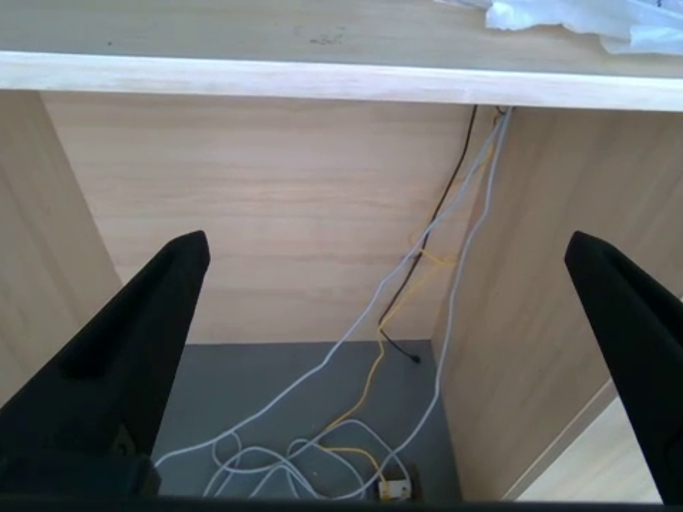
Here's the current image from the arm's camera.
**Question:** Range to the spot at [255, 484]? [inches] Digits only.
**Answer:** 40.2

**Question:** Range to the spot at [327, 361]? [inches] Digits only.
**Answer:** 47.2

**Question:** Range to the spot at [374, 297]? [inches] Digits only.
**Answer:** 44.6

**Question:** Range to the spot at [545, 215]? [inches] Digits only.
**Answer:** 26.2

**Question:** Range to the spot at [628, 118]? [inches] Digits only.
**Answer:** 19.7

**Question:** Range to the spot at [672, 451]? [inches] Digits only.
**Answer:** 3.4

